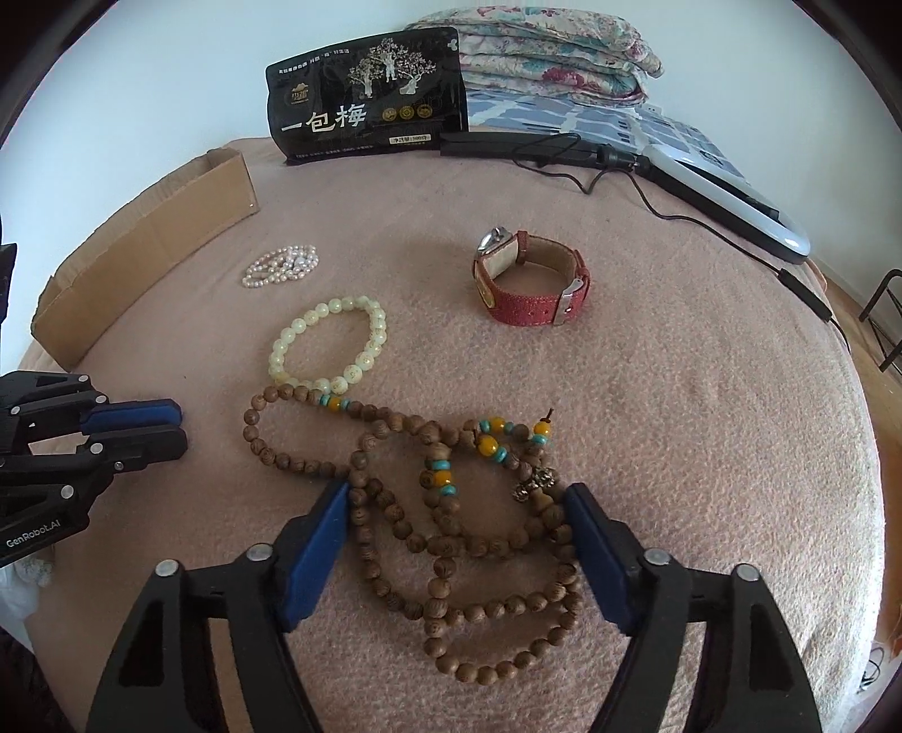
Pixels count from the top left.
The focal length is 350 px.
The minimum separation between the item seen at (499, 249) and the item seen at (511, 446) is 0.051 metres.
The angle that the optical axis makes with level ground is 52°.
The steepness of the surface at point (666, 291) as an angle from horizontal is 0°.
